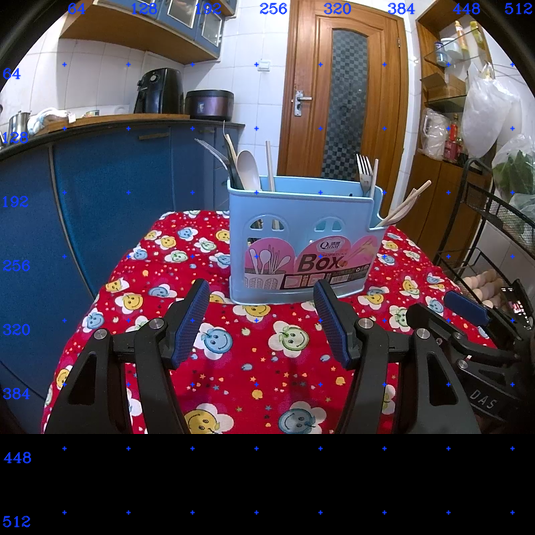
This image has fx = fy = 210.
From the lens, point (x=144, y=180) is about 0.57 metres away.
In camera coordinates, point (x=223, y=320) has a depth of 0.19 metres.
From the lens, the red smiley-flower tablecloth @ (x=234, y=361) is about 0.16 metres away.
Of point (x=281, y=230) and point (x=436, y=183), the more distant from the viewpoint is point (x=436, y=183).
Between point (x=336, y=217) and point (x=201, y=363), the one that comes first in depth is point (x=201, y=363).
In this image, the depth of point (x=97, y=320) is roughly 0.16 metres.
